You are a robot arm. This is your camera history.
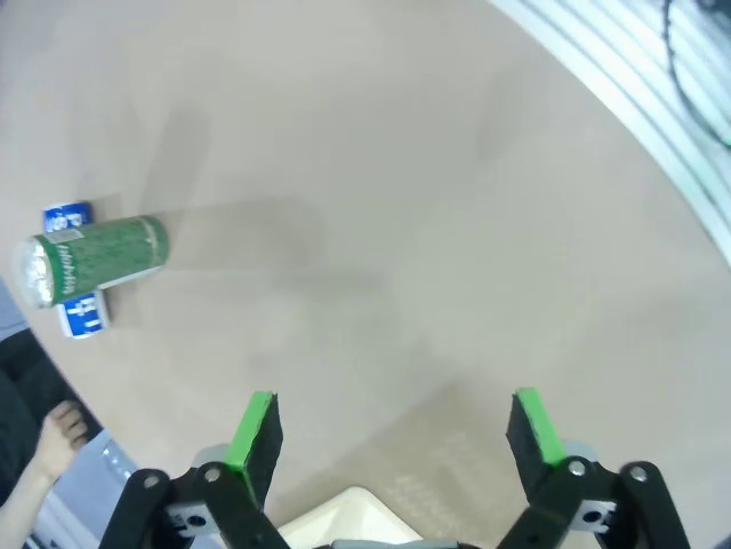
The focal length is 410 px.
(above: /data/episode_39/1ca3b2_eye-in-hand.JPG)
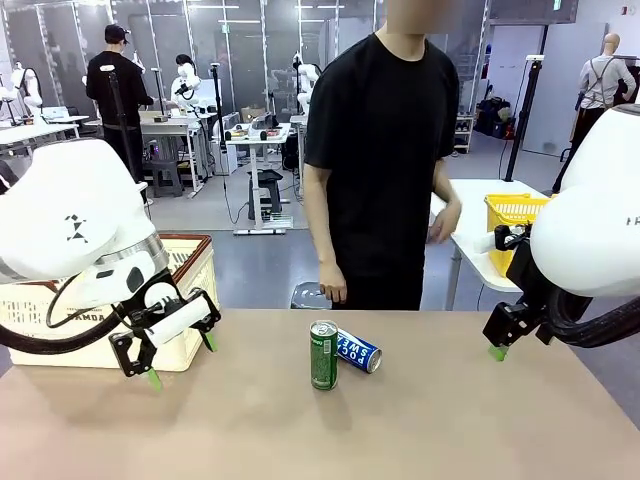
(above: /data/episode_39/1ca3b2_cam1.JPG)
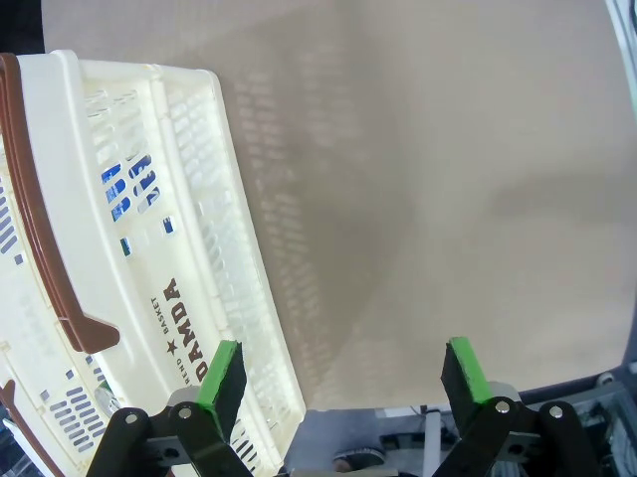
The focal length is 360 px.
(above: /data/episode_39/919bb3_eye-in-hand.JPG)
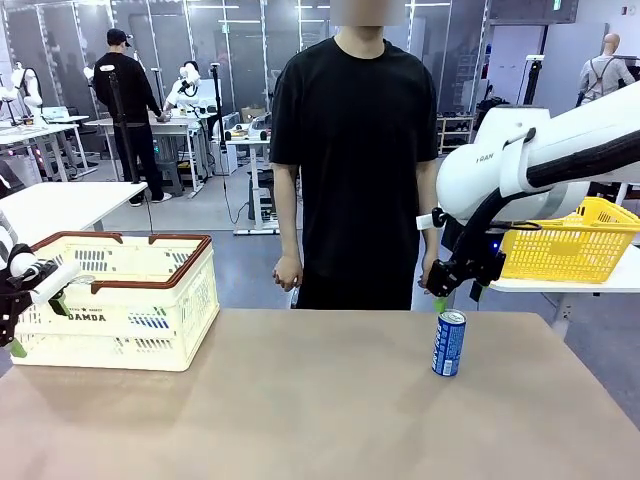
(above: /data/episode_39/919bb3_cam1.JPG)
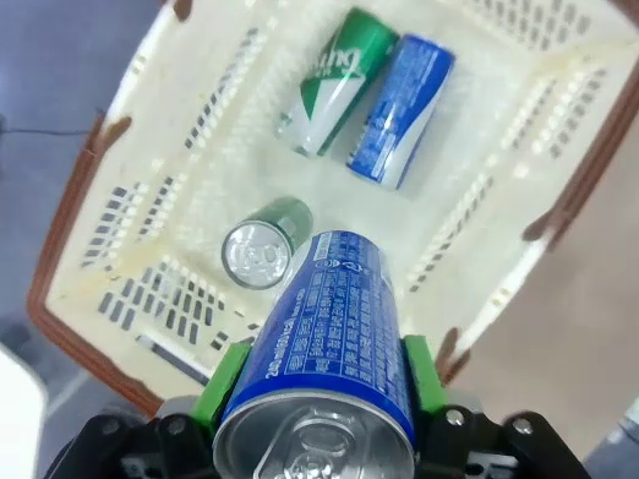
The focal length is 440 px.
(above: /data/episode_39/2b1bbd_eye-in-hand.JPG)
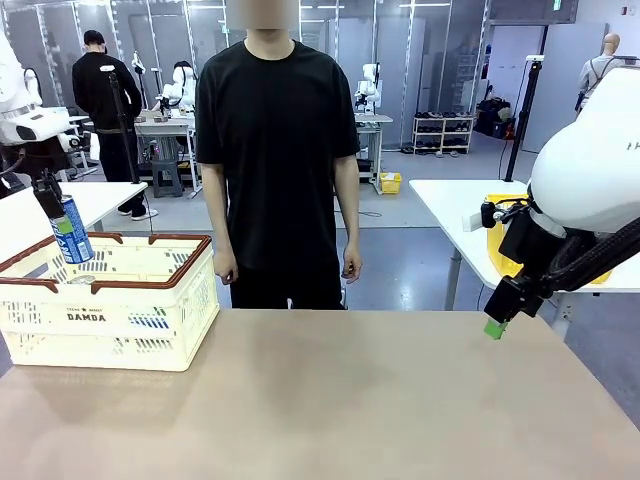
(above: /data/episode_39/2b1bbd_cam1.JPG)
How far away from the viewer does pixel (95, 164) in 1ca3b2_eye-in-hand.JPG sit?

33.9 centimeters

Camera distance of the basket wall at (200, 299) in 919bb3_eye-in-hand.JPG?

24.2 centimeters

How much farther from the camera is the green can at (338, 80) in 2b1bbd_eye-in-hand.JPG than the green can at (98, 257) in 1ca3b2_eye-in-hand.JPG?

9.0 centimeters

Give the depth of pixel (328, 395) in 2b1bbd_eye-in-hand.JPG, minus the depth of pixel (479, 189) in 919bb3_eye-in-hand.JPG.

-16.9 centimeters

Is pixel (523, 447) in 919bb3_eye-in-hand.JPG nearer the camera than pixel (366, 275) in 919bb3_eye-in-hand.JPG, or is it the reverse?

Pixel (523, 447) in 919bb3_eye-in-hand.JPG

